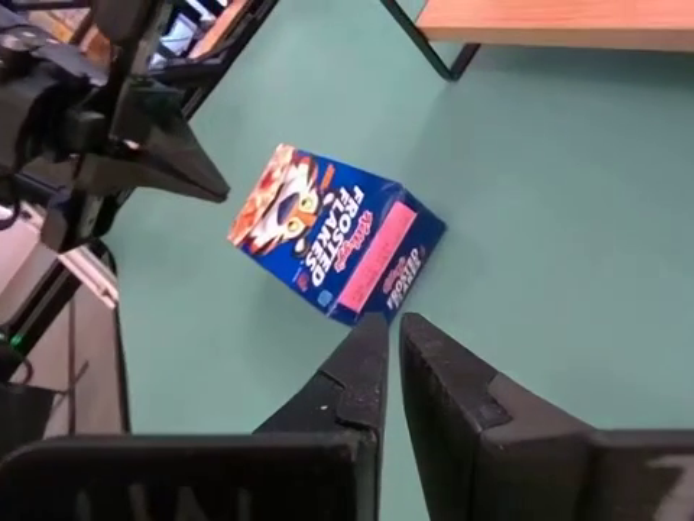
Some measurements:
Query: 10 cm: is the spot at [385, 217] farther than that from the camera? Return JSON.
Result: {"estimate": true}
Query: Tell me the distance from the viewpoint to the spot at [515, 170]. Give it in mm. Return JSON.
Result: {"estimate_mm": 242}
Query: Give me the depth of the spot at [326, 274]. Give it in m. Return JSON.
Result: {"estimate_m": 0.240}
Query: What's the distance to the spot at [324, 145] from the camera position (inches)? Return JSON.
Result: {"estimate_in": 14.5}
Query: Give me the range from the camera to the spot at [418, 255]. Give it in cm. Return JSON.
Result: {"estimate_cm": 24.5}
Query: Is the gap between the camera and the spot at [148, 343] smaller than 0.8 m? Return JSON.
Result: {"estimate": true}
